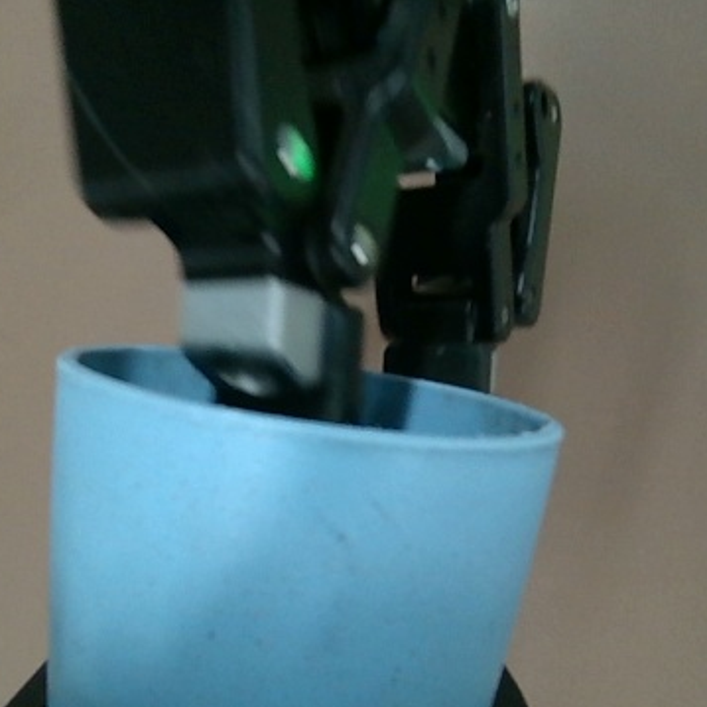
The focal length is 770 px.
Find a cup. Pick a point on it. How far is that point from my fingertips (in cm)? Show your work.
Where the fingertips would meet: at (275, 702), depth ≈ 16.4 cm
Cup: at (284, 593), depth ≈ 8.5 cm
Forward = object depth - fingertip depth = 8.5 - 16.4 = -7.9 cm
Right of the fingertips ≈ 0.6 cm
Down from the fingertips ≈ -4.2 cm
Total distance = √(forward² + right² + down²) = √((-7.9)² + 0.6² + (-4.2)²) = 9.0 cm
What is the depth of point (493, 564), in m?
0.095
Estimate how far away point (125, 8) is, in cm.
11.0
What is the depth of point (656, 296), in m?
0.490
